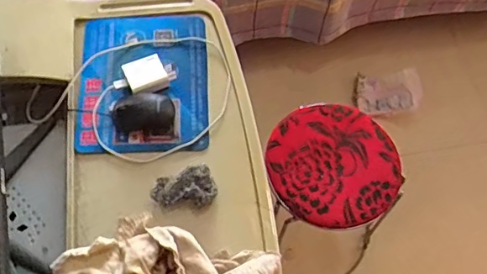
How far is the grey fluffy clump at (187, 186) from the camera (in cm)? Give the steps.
Edges: (150, 192), (217, 191)
Actual size ≈ 9.8 cm
Apparent size = √((217 − 150)² + (192 − 191)²) = 67 px
Focal length ≈ 510 px
Distance = focal length × actual size ÷ apparent size = 510 × 9.8 ÷ 67 = 74.6 cm
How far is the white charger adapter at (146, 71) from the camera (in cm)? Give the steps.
Edges: (128, 85), (167, 72)
Actual size ≈ 6.7 cm
Apparent size = √((167 − 128)² + (85 − 72)²) = 41 px
Distance = focal length × actual size ÷ apparent size = 510 × 6.7 ÷ 41 = 83.3 cm
